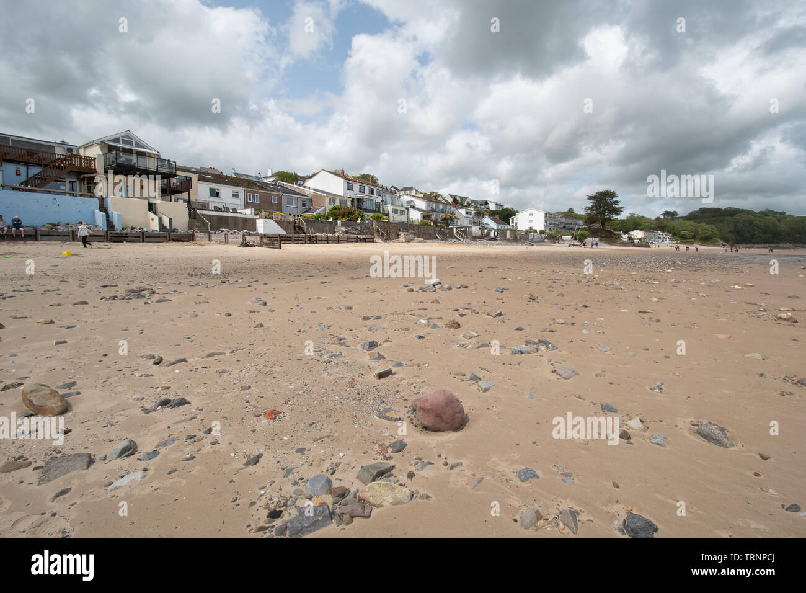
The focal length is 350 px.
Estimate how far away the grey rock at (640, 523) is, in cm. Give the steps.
Endpoints: (622, 527), (657, 527)
Real size ~ 23.5 cm
Size in pixels = 657 - 622 = 35 px
Depth = focal length * real size / size in pixels = 350 * 23.5 / 35 = 235.0 cm
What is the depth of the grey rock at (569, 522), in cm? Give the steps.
Endpoints: (571, 507), (571, 533)
Real size ~ 17.2 cm
Size in pixels = 533 - 507 = 26 px
Depth = focal length * real size / size in pixels = 350 * 17.2 / 26 = 231.5 cm
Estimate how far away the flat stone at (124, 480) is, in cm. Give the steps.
Endpoints: (107, 488), (145, 472)
Real size ~ 32.1 cm
Size in pixels = sqrt((145 - 107)**2 + (488 - 472)**2) = 41 px
Depth = focal length * real size / size in pixels = 350 * 32.1 / 41 = 274.0 cm
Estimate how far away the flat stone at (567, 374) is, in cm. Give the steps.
Endpoints: (553, 371), (578, 374)
Real size ~ 35.1 cm
Size in pixels = sqrt((578 - 553)**2 + (374 - 371)**2) = 25 px
Depth = focal length * real size / size in pixels = 350 * 35.1 / 25 = 491.4 cm
